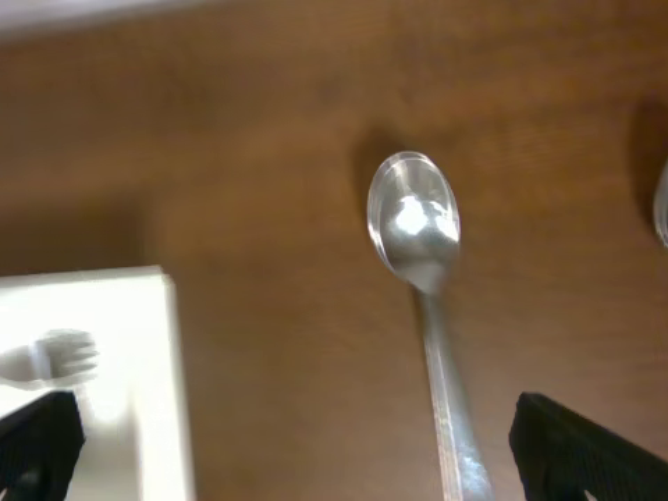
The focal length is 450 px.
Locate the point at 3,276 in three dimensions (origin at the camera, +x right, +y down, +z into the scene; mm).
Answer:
(-194, 15, 247)

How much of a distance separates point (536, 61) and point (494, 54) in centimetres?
2.3

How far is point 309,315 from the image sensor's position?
245 mm

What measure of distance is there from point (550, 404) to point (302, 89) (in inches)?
8.46

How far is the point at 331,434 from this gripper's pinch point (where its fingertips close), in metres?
0.16

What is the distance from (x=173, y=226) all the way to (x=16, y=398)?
132 millimetres

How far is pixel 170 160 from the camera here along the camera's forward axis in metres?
0.25

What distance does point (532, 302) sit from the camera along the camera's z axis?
24.5 cm

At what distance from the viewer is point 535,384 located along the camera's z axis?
0.797 ft

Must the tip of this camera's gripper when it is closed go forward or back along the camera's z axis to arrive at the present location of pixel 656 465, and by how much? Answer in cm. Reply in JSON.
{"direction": "back", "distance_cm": 2.7}

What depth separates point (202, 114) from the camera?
0.26 m

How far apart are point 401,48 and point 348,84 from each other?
0.118 feet

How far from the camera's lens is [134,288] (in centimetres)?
22.7

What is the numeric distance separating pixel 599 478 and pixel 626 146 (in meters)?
0.23

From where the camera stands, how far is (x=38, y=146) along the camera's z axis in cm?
25.2

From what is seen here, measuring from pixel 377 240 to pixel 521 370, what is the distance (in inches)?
3.94

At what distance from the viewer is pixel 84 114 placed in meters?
0.25

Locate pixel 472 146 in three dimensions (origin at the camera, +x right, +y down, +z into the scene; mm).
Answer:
(74, -56, 252)

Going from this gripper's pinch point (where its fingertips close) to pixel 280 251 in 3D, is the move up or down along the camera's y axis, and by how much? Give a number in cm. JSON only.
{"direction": "up", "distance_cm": 3.4}

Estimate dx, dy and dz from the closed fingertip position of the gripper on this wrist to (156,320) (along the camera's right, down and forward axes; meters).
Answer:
(-0.083, 0.002, 0.133)

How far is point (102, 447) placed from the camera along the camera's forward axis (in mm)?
237

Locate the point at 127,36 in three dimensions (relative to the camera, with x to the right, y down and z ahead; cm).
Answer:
(-12.4, -12.8, 25.8)
